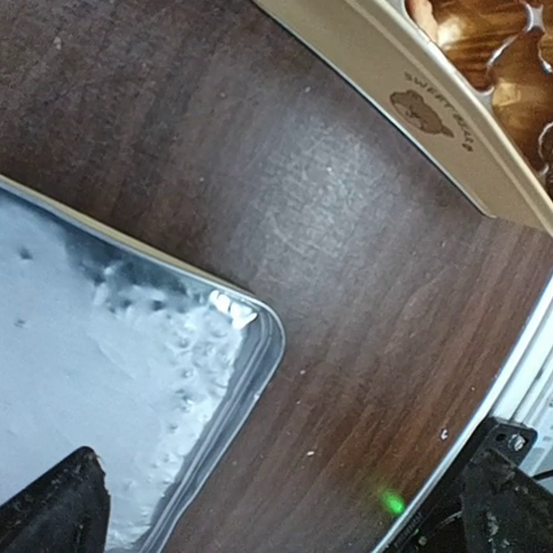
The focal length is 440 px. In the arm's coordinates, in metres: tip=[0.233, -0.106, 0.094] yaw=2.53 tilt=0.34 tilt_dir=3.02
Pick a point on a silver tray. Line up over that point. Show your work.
Silver tray: at (25, 334)
Where the gripper would land: (221, 331)
Offset right in the image ≈ -0.079 m
Offset up in the image ≈ 0.006 m
Image right, in the arm's axes = (cos(yaw), sin(yaw)) = (cos(2.53), sin(2.53)) = (-0.819, 0.574)
Image up, in the arm's axes = (-sin(yaw), cos(yaw)) = (-0.574, -0.819)
Move = offset right * image right + offset up * image up = -0.079 * (-0.819, 0.574) + 0.006 * (-0.574, -0.819) = (0.061, -0.050) m
Goal = tip + move = (0.233, -0.106) + (0.061, -0.050) = (0.294, -0.156) m
Distance to move = sqrt(0.061^2 + (-0.050)^2) = 0.079 m
Lined up already (within 0.02 m)? 0.079 >= 0.02, so no
